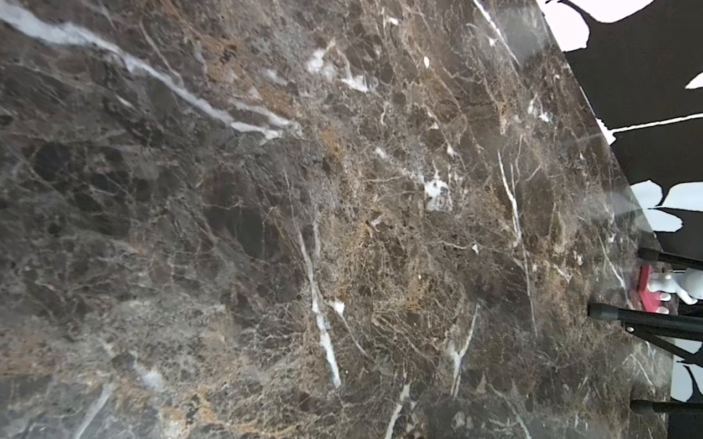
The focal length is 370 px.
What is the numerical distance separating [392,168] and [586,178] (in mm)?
331

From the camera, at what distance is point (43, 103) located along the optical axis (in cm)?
12.9

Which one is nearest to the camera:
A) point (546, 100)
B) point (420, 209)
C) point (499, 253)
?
point (420, 209)

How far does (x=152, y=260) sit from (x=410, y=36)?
21.3 centimetres

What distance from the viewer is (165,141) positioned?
0.509 ft

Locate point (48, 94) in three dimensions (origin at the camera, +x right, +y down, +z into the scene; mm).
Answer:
(-109, -42, 130)

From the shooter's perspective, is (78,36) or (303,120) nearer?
(78,36)

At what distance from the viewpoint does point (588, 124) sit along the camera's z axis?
1.548 ft

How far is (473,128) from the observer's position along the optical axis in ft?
1.013

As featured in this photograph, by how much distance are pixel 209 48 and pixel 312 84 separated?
0.056 meters

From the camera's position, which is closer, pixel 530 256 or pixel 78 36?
pixel 78 36

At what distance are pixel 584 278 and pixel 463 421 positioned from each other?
0.258 metres

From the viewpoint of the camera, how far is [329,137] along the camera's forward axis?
0.213 meters

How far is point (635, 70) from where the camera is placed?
0.457 m

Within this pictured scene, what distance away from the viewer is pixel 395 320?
238 mm

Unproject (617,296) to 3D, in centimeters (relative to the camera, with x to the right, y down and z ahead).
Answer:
(35.2, 9.7, 51.3)

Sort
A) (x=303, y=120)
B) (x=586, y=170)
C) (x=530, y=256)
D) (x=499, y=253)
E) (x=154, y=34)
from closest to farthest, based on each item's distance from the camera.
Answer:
1. (x=154, y=34)
2. (x=303, y=120)
3. (x=499, y=253)
4. (x=530, y=256)
5. (x=586, y=170)

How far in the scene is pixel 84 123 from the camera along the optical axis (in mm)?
136

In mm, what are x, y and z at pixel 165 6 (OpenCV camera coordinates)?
(-80, -84, 160)

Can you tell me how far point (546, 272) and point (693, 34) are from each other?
10.58 inches

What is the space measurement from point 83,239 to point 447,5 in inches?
11.10

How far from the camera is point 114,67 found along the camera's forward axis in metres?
0.145
